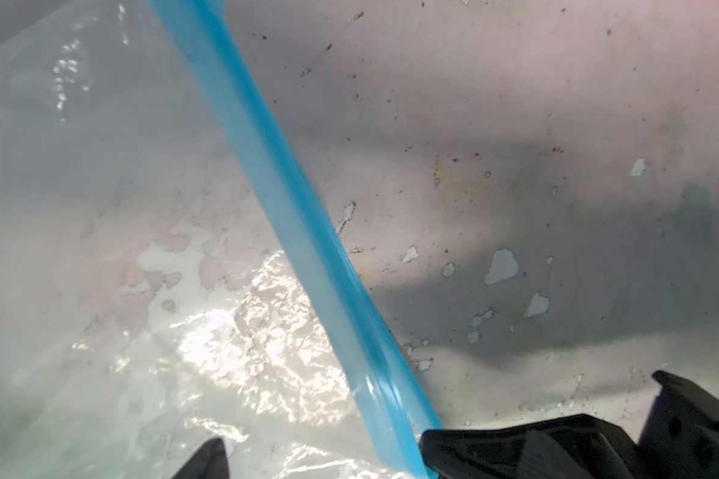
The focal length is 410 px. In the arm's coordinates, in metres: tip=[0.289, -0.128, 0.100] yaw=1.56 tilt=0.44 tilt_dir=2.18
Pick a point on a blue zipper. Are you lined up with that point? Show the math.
Blue zipper: at (274, 173)
Spot straight below the gripper: (294, 299)
Gap right in the picture ≈ -0.006 m
Gap up in the picture ≈ 0.052 m
Picture right, in the arm's axes = (cos(yaw), sin(yaw)) = (cos(1.56), sin(1.56)) = (0.011, 1.000)
Picture up, in the arm's axes = (-sin(yaw), cos(yaw)) = (-1.000, 0.011)
Move = gap right * picture right + gap up * picture up = -0.006 * (0.011, 1.000) + 0.052 * (-1.000, 0.011) = (-0.052, -0.005) m
Goal = tip + move = (0.289, -0.128) + (-0.052, -0.005) = (0.237, -0.133) m
Distance to move = sqrt((-0.052)^2 + (-0.005)^2) = 0.052 m
Lined up (within 0.02 m)? 0.052 >= 0.02, so no
